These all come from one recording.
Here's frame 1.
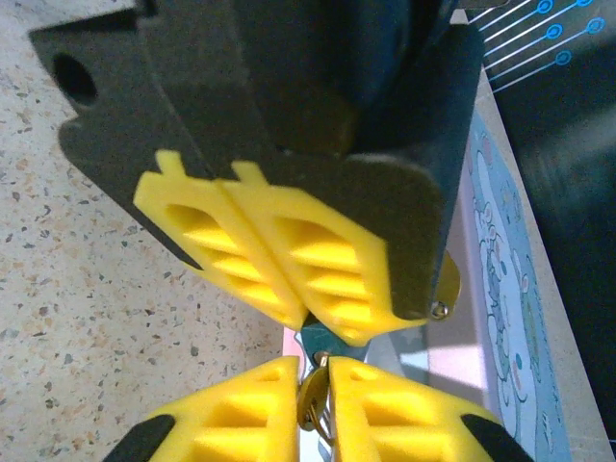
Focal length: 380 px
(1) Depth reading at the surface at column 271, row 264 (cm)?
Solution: 6.3cm
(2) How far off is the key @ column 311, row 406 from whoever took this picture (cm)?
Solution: 8.7cm
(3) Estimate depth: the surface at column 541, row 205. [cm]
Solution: 51.9cm
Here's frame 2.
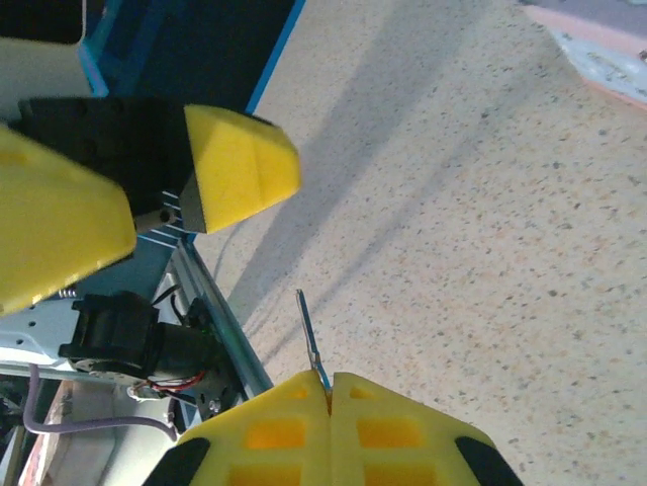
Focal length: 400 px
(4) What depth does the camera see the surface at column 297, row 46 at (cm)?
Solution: 59.2cm
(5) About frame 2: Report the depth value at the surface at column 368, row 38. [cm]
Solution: 43.5cm
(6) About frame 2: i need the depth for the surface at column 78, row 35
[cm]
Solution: 14.7cm
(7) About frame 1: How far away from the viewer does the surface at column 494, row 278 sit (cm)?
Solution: 12.9cm
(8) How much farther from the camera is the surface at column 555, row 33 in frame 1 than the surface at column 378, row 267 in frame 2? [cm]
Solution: 17.1cm
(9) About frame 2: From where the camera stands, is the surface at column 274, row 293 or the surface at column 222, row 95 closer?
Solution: the surface at column 274, row 293
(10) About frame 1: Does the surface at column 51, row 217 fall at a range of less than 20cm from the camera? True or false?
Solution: true
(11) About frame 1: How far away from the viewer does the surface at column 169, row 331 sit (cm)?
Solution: 13.8cm
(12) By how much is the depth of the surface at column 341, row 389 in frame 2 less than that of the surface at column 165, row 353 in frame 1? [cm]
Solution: 5.4cm
